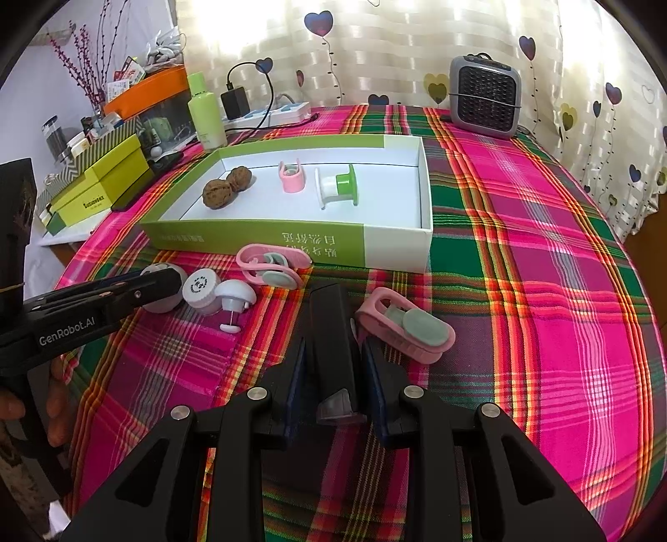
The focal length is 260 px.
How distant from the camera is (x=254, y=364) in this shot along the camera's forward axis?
0.423 feet

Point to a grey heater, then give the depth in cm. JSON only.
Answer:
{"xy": [484, 100], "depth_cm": 26.3}

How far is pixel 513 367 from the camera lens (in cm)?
10.4

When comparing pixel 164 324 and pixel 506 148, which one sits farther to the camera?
pixel 506 148

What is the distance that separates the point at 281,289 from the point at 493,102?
397 mm

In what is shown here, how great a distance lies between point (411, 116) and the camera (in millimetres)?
372

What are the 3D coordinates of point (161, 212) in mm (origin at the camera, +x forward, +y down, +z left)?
(206, -67, 167)

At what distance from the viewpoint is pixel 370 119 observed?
1.223 feet

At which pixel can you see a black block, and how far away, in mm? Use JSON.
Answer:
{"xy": [329, 309], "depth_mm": 116}

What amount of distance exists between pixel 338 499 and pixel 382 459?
0.088 feet

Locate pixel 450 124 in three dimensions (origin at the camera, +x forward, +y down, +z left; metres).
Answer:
(0.343, -0.262, -0.200)

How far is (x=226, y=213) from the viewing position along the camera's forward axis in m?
0.224

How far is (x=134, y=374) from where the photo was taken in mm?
128

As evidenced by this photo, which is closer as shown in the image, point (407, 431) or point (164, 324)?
point (407, 431)

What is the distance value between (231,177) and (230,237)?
0.106 metres

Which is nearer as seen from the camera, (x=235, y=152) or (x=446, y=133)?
(x=235, y=152)

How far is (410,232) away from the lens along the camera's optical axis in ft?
0.426

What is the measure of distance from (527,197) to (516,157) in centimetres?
12.0

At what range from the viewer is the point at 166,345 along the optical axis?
14.2cm
